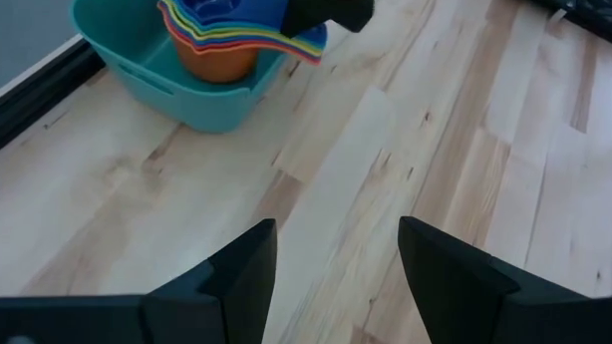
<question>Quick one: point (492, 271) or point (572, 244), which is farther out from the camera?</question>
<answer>Point (572, 244)</answer>
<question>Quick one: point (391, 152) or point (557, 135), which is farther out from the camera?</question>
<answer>Point (557, 135)</answer>
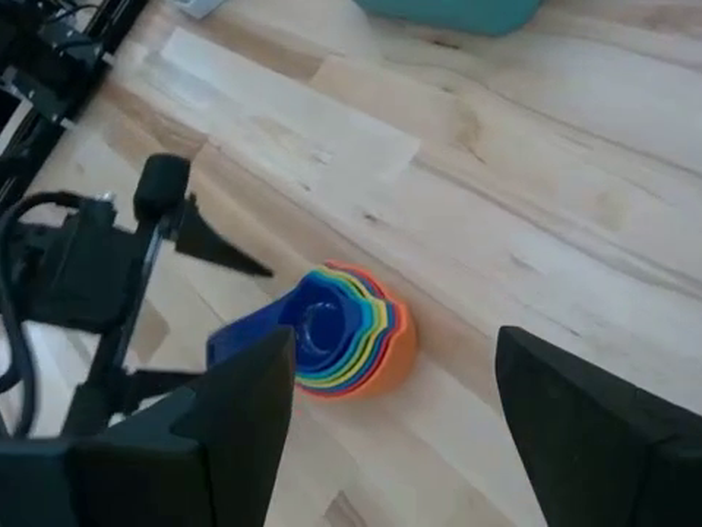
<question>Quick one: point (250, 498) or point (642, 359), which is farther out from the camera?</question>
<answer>Point (642, 359)</answer>
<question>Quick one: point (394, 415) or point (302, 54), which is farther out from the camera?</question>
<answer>Point (302, 54)</answer>
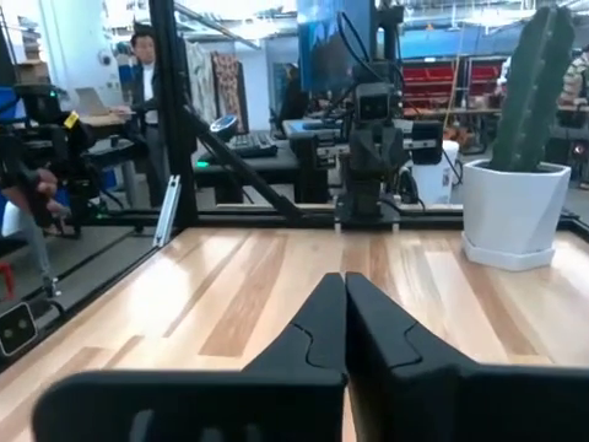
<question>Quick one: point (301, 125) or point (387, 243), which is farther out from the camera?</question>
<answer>Point (301, 125)</answer>
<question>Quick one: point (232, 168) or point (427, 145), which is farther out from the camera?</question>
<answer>Point (232, 168)</answer>
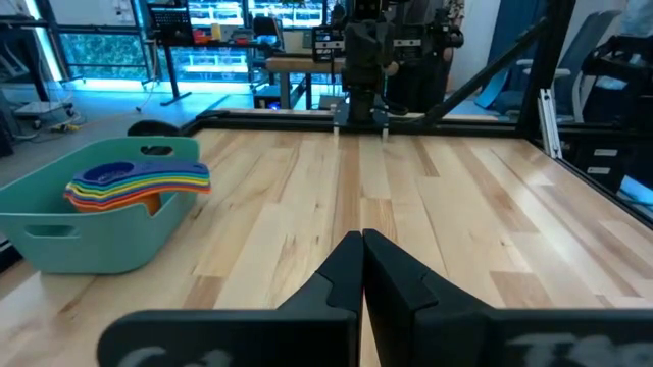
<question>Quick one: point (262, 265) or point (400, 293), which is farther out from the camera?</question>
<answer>Point (262, 265)</answer>
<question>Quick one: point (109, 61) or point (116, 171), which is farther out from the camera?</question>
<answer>Point (109, 61)</answer>
